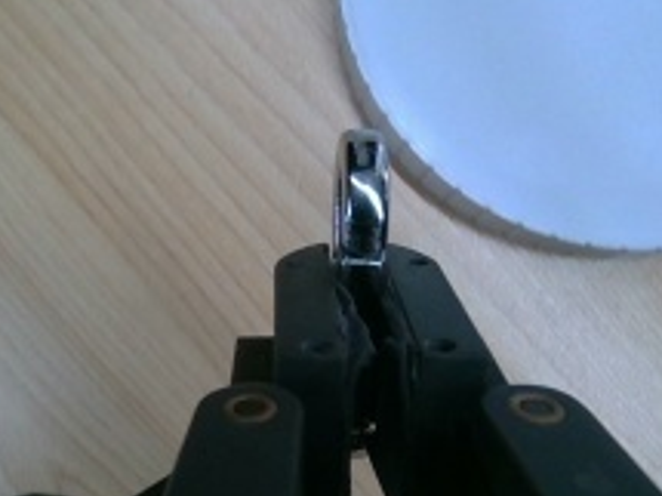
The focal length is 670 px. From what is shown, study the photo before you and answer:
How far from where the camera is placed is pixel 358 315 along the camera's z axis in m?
0.101

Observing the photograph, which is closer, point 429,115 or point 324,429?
point 324,429

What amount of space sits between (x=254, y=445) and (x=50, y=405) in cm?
15.4

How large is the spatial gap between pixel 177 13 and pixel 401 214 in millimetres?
96

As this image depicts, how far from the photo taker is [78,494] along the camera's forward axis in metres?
0.193

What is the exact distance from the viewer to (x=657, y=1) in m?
0.206

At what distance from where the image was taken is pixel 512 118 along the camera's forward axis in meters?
0.199

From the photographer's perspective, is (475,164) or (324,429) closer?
(324,429)

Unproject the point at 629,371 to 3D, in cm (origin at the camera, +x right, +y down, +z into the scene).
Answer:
(8.9, 3.7, 20.3)

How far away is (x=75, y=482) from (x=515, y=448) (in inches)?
6.55

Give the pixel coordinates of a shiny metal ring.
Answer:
[358,201]

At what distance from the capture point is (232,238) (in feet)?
0.672

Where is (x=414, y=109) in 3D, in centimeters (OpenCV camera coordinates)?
(2.4, -4.0, 19.8)

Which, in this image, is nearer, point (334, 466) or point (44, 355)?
point (334, 466)

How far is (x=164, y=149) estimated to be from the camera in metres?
0.208

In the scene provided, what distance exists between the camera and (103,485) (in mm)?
194

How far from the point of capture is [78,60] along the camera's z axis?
0.211 m

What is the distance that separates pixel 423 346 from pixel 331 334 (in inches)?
0.46
